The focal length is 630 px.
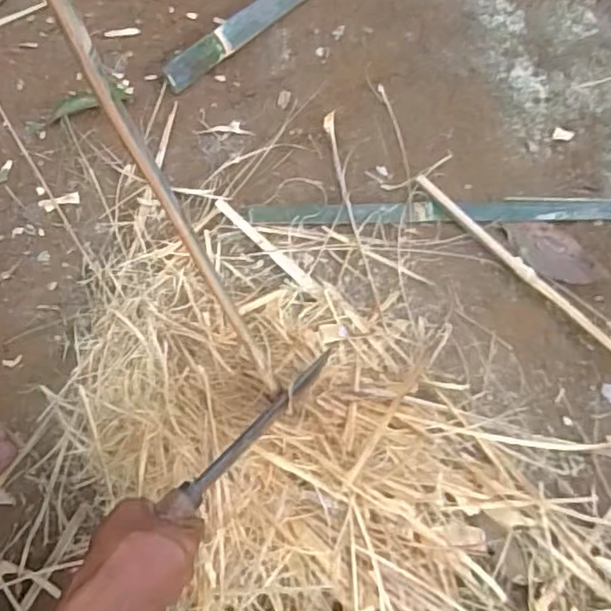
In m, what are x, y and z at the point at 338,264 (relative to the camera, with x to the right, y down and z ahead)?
(0.032, -0.053, 0.775)

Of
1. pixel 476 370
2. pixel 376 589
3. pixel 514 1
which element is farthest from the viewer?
pixel 514 1

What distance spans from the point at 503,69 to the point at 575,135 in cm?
14.1

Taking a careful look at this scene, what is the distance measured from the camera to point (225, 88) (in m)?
0.865

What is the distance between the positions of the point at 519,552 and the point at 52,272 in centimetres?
57.6

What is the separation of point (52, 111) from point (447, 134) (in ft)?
1.798

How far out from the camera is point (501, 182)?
2.911ft

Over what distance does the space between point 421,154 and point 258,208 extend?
24.4cm

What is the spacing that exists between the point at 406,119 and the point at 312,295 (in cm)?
32.5

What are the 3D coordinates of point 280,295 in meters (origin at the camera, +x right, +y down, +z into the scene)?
(-0.036, -0.015, 0.735)

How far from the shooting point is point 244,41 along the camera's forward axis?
2.955 ft

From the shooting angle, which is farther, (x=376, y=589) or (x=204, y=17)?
(x=204, y=17)

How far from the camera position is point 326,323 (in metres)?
0.727

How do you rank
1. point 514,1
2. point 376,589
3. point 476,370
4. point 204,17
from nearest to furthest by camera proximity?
point 376,589 < point 476,370 < point 204,17 < point 514,1

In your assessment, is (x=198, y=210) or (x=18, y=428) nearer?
(x=18, y=428)

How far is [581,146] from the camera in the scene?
927 mm

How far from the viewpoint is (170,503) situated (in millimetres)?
527

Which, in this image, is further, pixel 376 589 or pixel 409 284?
pixel 409 284

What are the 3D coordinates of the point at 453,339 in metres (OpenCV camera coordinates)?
(0.160, 0.034, 0.768)

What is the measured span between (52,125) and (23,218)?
0.145m

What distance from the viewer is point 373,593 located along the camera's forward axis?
0.609 meters

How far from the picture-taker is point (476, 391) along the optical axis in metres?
0.744

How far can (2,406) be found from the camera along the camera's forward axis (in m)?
0.647
